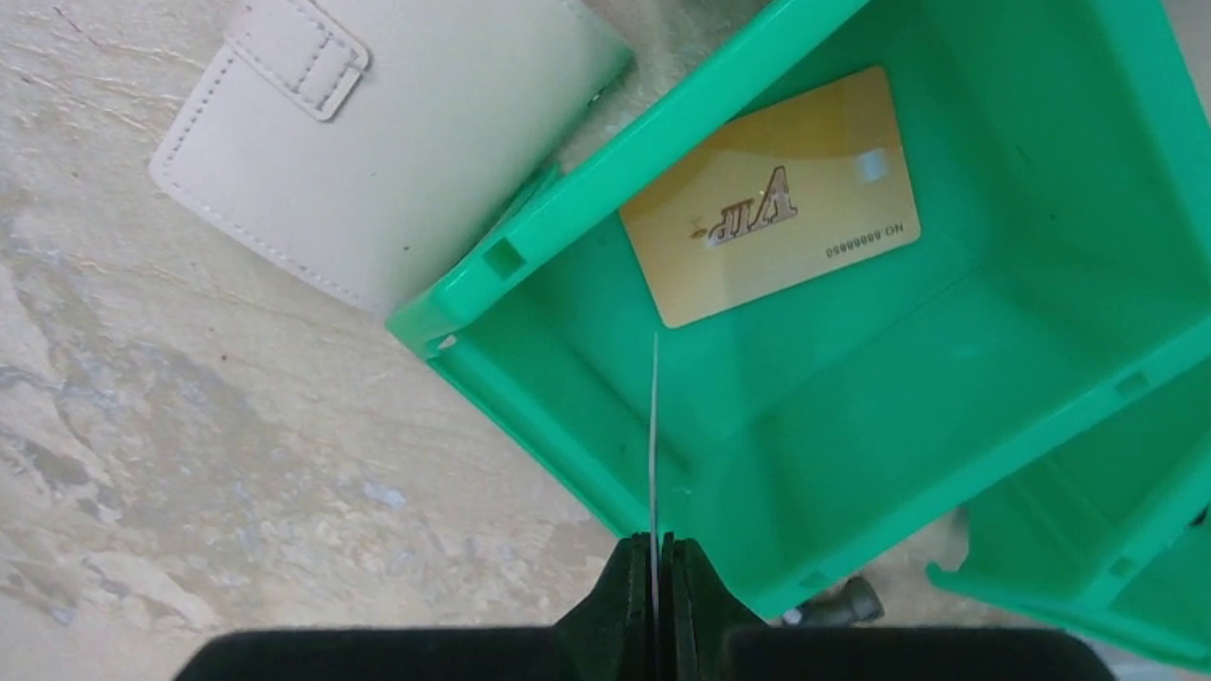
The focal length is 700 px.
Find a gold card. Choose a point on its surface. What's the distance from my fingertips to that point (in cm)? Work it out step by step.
Where the fingertips would meet: pixel (659, 551), depth ≈ 14.6 cm
Gold card: pixel (784, 203), depth ≈ 21.1 cm
Ahead = object depth − fingertip depth = 21.1 − 14.6 = 6.5 cm
Right of the fingertips ≈ 3.7 cm
Down from the fingertips ≈ -8.9 cm
Straight-line distance = √(ahead² + right² + down²) = √(6.5² + 3.7² + (-8.9)²) = 11.6 cm
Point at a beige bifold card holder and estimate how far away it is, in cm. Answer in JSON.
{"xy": [386, 101], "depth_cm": 16.7}
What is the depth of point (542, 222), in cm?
13.5
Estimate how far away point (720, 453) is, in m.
0.247
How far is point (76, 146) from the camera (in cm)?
19.8
